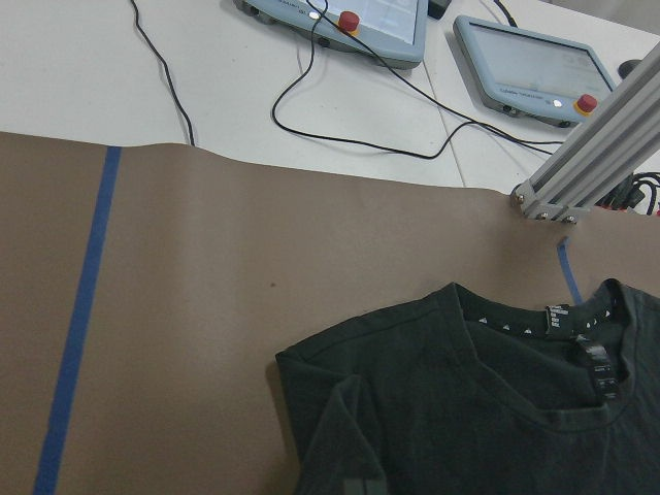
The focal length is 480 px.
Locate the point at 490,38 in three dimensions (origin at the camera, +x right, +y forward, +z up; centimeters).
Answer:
(27.5, 82.3, 36.4)

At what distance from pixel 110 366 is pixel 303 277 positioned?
0.141 metres

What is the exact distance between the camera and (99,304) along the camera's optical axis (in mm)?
300

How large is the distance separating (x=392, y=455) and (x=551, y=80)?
73.3 cm

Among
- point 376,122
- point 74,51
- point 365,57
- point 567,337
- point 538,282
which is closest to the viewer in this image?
point 567,337

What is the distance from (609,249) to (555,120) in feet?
1.181

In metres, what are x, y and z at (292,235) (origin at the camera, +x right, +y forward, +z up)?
(-0.030, 0.375, 0.011)

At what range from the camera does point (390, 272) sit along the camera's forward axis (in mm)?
383

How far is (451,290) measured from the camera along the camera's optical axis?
369 millimetres

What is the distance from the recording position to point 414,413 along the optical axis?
0.317 meters

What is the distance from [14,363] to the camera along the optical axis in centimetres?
26.8

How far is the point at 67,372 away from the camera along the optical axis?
274mm

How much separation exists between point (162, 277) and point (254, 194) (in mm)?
103

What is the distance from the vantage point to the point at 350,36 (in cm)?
68.9

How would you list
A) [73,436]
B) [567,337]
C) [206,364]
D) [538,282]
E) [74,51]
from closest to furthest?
[73,436], [206,364], [567,337], [538,282], [74,51]

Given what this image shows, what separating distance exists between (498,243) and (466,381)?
5.88 inches

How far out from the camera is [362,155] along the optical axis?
0.609m

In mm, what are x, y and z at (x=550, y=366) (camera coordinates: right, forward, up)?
(169, 368, -90)

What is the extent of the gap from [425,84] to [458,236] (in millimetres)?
394

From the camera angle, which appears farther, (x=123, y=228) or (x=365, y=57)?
(x=365, y=57)

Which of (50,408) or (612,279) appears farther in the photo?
(612,279)

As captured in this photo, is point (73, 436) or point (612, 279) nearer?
point (73, 436)

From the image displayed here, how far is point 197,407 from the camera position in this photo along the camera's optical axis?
0.283 metres
